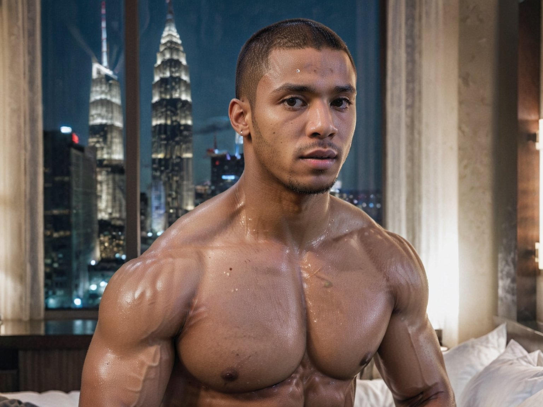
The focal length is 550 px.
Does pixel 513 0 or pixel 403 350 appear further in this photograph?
pixel 513 0

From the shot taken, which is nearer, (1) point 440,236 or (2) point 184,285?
(2) point 184,285

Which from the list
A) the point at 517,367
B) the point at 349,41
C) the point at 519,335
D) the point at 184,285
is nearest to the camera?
the point at 184,285

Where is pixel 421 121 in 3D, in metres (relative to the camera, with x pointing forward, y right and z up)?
(3.08, 0.83, 0.45)

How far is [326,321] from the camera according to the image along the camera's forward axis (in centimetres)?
97

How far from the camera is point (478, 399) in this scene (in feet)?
5.68

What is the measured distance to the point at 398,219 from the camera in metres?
3.13

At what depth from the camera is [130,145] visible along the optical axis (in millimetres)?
3307

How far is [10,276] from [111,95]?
1.22m

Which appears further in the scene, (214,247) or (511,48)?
(511,48)

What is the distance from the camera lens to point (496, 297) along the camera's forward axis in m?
2.91

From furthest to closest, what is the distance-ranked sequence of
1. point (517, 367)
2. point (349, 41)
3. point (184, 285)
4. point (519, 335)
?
point (349, 41) > point (519, 335) > point (517, 367) > point (184, 285)

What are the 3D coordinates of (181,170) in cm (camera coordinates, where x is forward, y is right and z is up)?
(354, -57, 21)

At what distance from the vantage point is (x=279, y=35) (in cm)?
93

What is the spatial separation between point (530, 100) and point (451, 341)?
4.29 ft

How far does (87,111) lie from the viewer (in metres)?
3.43

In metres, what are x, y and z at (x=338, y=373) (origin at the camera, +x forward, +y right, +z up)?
(0.99, 0.12, -0.30)

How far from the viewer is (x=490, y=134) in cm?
286

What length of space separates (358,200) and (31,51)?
6.94ft

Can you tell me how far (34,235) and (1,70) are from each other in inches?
37.4

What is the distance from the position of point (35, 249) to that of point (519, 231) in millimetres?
2514

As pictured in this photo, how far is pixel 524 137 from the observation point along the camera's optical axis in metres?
2.40

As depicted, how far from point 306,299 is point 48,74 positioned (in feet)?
9.72
